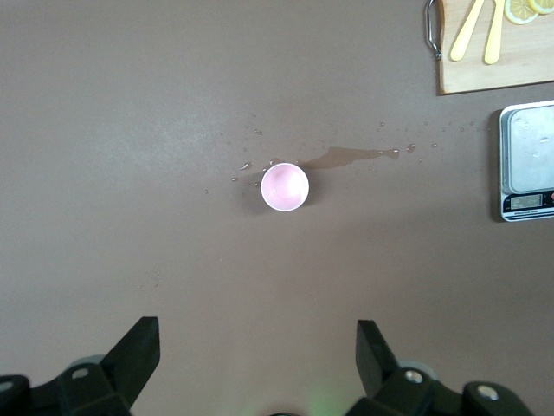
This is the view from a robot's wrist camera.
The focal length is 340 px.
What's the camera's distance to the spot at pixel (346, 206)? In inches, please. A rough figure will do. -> I'd estimate 25 in.
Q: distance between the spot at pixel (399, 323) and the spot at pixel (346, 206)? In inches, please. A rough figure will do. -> About 10 in apart.
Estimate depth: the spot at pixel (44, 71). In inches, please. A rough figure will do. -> That's 23 in.
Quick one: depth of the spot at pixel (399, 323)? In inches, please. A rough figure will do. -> 26 in.
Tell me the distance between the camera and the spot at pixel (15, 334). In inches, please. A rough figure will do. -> It's 27 in away.
